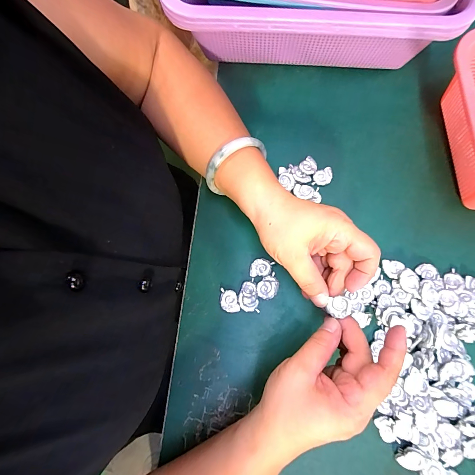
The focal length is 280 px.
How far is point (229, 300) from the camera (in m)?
0.288
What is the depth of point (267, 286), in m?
0.285
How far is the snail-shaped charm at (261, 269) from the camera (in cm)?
29.6
